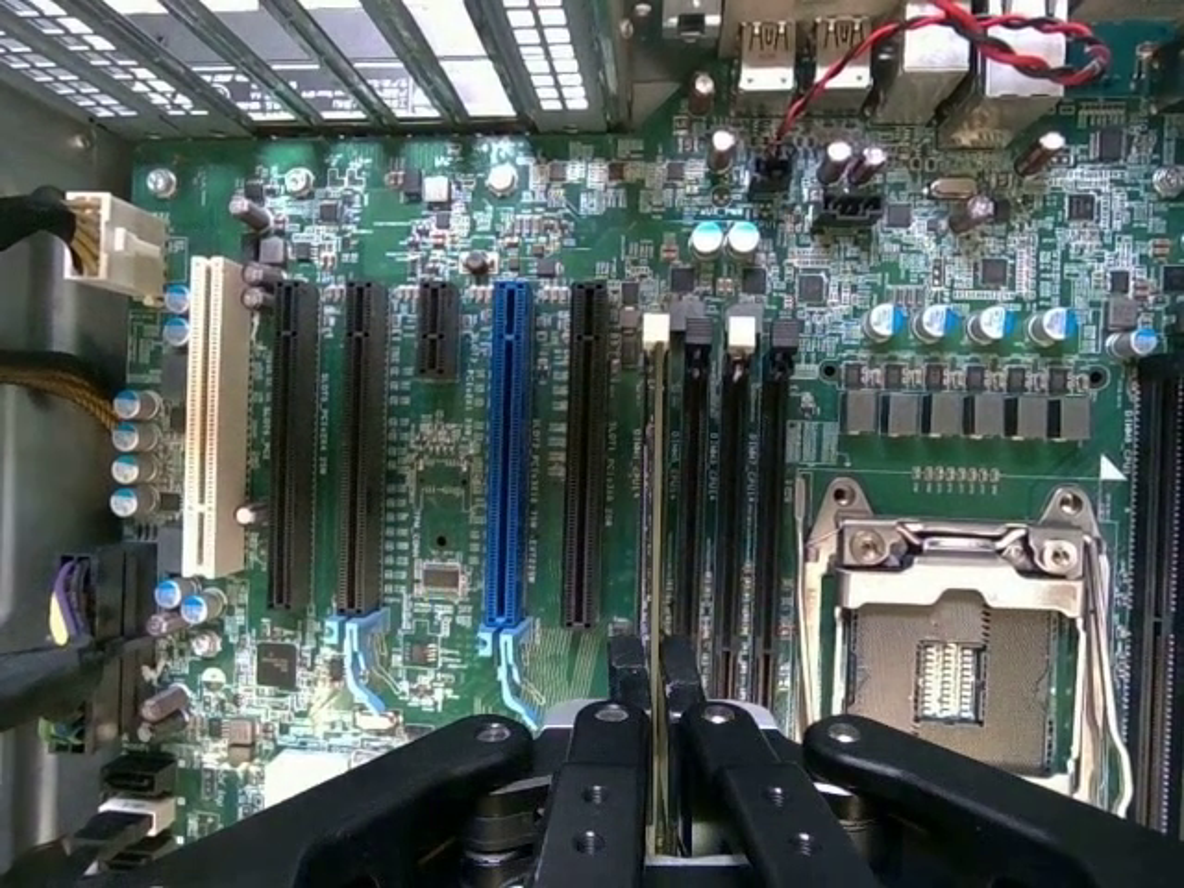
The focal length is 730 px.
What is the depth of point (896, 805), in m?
0.092
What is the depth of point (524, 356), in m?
0.190
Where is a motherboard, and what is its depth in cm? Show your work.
Pixel: (557, 396)
Edge pixels: (127, 453), (1138, 415)
Size in pixels = √((1138 - 127)² + (453 - 415)²) = 1012 px
Real size ≈ 27.0 cm
Depth = focal length × real size / size in pixels = 730 × 27.0 / 1012 = 19.5 cm
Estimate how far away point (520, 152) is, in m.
0.198
